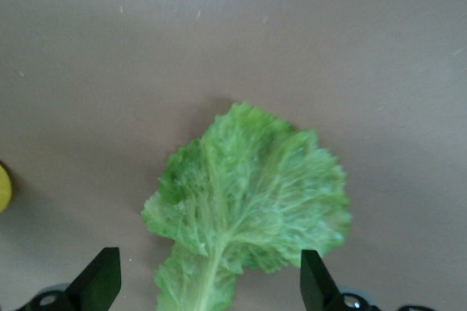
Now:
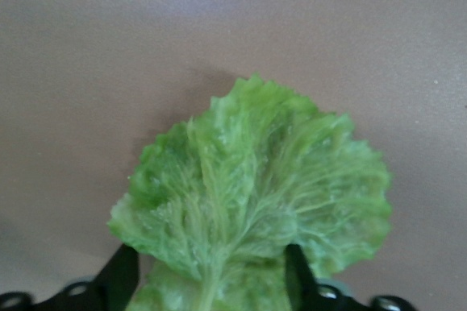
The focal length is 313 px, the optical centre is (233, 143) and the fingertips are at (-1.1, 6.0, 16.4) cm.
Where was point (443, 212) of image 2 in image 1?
[390, 204]
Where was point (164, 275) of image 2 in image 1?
[182, 250]
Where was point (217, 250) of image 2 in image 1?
[219, 236]
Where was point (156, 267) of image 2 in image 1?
[176, 245]
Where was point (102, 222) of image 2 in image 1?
[137, 211]
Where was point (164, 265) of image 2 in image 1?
[181, 244]
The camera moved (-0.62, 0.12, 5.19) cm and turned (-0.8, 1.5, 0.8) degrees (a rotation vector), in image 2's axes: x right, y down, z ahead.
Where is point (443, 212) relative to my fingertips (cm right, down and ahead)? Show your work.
Same point in image 1: (390, 204)
Lens distortion: small
With the camera's turn undone = (390, 204) rotated by (0.8, -1.5, -0.8) degrees = (380, 197)
Shift in x = 380 - 443 = -63 px
Pixels from centre = 380 - 233 = 147 px
Depth = (focal length * move right - pixels from centre * move ahead) / shift = (313 * (-0.62) - 147 * 5.19) / (-63) = (-194.06 - 762.93) / (-63) = -956.99 / (-63) = 15.2 cm
Right of the camera = (x - centre x) * depth / focal length = (443 - 233) * 15.2 / 313 = 10.2 cm
Down from the camera = (y - centre y) * depth / focal length = (212 - 143) * 15.2 / 313 = 3.4 cm
Offset = (right, down, depth) - fingertips = (10.2, 3.4, 15.2) - (-1.1, 6.0, 16.4) = (11.3, -2.6, -1.2) cm
Between the fingers? no
